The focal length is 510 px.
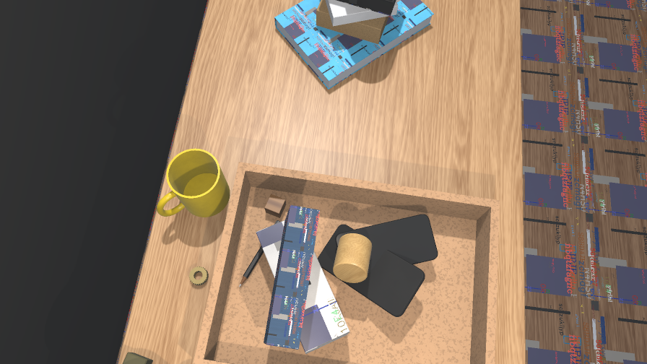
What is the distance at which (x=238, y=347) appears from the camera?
0.753 m

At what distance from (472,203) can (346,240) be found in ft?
0.664

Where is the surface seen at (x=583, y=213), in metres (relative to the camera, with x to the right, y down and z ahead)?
(0.878, 0.106, 1.717)

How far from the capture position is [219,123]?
0.884 meters

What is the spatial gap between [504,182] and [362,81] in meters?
0.305

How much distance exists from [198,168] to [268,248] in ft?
0.621

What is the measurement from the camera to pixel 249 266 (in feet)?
2.585

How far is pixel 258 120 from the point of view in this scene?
0.888m

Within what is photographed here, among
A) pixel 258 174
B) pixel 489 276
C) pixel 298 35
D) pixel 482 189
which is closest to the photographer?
pixel 489 276

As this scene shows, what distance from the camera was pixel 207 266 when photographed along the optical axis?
0.797 m

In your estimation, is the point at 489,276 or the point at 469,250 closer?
the point at 489,276

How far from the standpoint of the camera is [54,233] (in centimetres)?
109.3

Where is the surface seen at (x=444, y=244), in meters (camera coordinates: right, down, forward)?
(0.194, 0.100, 0.814)

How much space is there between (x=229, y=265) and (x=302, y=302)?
0.583 ft

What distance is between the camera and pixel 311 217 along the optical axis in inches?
26.06

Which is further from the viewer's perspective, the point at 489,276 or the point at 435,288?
the point at 435,288

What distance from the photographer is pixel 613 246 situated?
1.679 m

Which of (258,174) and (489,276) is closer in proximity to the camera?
(489,276)

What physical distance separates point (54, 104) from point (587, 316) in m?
1.598

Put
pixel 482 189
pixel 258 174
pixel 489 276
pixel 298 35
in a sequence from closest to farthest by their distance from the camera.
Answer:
pixel 489 276 → pixel 258 174 → pixel 482 189 → pixel 298 35

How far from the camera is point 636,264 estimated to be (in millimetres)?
1659

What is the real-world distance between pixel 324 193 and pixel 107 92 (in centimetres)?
73.2

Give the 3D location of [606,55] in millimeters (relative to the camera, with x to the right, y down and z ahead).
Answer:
(1081, -485, 1942)
